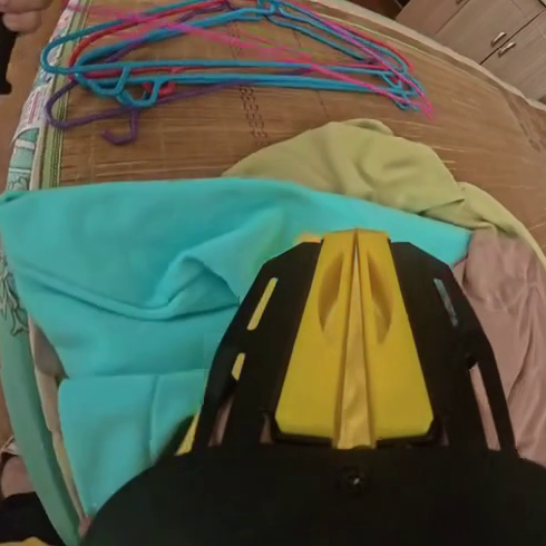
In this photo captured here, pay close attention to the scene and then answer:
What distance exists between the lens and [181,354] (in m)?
0.166

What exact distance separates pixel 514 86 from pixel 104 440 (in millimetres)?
1758

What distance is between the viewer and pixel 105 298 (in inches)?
6.41

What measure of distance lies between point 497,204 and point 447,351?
0.367 m

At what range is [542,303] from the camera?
1.044 ft

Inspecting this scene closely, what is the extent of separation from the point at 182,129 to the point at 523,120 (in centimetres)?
97.0

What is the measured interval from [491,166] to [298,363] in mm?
582

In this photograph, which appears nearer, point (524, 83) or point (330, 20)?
point (330, 20)

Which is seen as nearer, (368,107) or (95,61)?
(95,61)

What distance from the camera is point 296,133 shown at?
0.975ft

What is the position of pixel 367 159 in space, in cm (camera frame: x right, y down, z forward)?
(8.7, -10.7, 27.3)

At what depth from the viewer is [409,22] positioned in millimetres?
1407

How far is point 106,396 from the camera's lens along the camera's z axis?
0.150 meters

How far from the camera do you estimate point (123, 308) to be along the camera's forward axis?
0.164m

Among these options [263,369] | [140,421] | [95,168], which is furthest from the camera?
[95,168]

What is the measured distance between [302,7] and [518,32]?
1385mm

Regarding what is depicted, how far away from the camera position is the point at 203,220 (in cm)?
18.2

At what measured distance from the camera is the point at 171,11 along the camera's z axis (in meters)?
0.268

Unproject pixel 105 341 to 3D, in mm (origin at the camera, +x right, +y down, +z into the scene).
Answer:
(-90, 37, 158)

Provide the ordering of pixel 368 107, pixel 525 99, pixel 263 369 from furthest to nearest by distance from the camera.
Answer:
pixel 525 99
pixel 368 107
pixel 263 369

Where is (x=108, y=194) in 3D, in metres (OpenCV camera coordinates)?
(-0.094, -0.041, 0.165)

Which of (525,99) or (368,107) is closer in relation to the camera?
(368,107)

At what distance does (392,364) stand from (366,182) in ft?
0.762
